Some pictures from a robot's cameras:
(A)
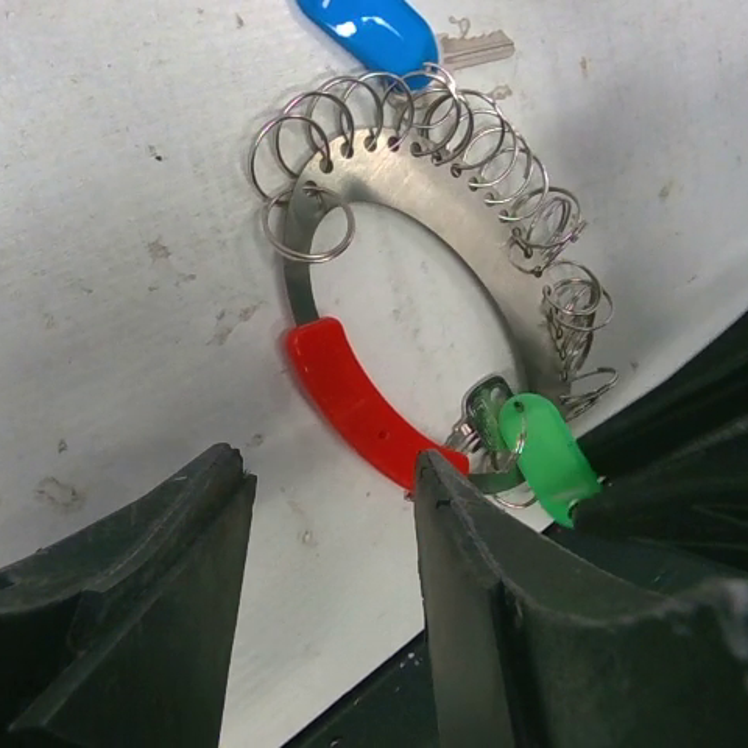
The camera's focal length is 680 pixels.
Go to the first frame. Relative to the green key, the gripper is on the left.
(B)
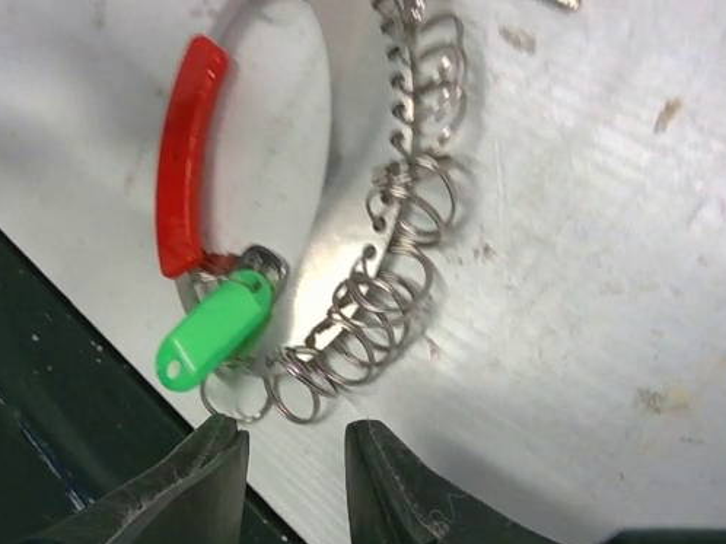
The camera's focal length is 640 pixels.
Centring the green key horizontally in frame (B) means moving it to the right.
